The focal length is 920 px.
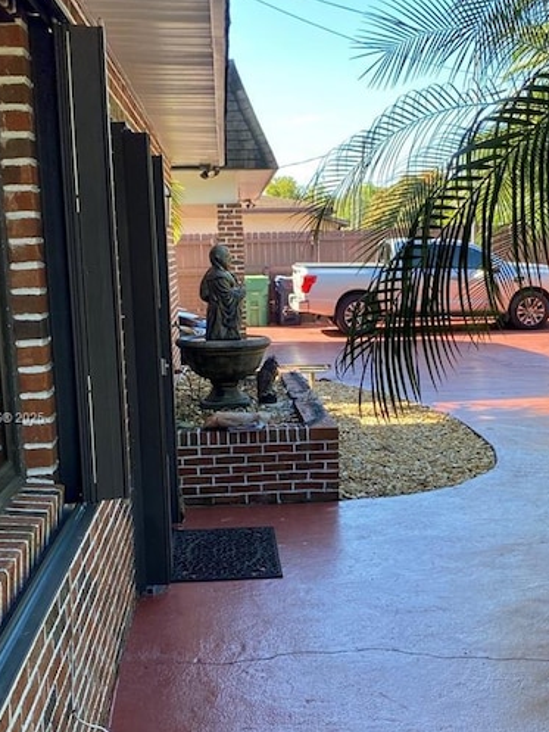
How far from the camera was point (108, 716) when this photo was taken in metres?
3.19

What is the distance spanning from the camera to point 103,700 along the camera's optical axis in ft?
10.4

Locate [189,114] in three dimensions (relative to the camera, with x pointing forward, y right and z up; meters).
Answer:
(6.77, -0.61, 1.80)

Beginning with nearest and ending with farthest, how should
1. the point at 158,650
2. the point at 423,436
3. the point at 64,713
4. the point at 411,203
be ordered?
1. the point at 64,713
2. the point at 411,203
3. the point at 158,650
4. the point at 423,436

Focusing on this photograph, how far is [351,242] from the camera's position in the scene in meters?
20.0

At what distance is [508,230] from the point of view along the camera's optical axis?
3120 millimetres

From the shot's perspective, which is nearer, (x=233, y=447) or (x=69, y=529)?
(x=69, y=529)

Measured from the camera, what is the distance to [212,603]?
14.0 feet

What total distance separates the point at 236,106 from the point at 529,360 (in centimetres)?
583

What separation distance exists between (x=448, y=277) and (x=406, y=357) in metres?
0.23

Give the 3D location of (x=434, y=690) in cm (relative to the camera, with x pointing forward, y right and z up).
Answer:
(333, 59, -120)

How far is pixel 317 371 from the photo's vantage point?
11198 mm

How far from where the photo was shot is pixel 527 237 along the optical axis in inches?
99.6

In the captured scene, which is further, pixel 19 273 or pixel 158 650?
pixel 158 650

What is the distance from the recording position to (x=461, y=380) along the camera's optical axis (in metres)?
11.3

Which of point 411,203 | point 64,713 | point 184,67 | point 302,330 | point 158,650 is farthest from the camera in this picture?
point 302,330

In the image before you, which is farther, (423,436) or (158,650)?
(423,436)

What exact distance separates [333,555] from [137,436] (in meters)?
1.30

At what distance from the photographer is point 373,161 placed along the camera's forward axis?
11.9ft

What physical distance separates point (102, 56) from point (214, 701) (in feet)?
7.22

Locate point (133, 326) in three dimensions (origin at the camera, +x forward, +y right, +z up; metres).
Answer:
(4.30, -0.65, 0.18)

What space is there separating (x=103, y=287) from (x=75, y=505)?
2.22 ft

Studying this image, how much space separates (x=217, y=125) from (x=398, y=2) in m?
3.67
